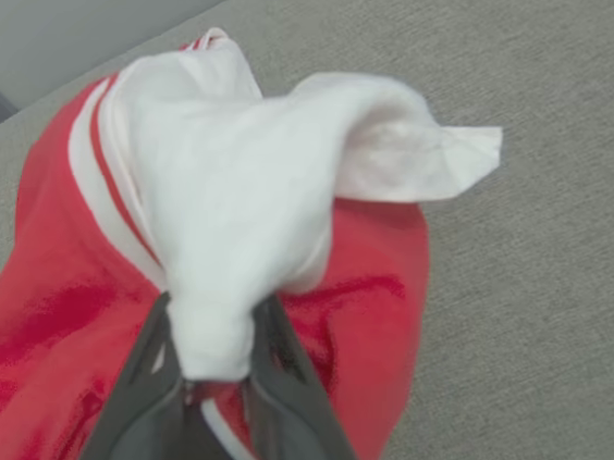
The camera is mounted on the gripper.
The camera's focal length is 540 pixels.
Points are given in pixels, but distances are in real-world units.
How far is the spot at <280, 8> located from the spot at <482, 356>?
about 8.9 inches
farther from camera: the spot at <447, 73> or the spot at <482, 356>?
the spot at <447, 73>
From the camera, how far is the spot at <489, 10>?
about 11.8 inches
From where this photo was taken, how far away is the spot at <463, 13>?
about 11.8 inches
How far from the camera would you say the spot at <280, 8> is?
about 12.9 inches
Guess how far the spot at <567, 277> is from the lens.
about 9.5 inches
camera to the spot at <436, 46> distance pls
about 11.6 inches
